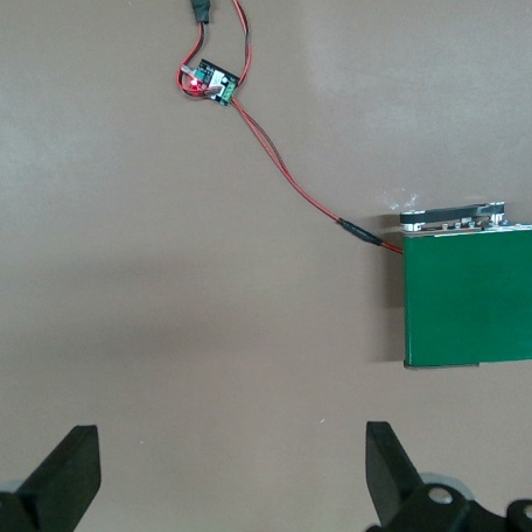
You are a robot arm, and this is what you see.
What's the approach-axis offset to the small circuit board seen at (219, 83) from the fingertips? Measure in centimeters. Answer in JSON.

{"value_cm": 37.2}

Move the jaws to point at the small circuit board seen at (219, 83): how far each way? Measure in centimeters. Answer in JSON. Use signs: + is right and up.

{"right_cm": -4.1, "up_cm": 23.5}

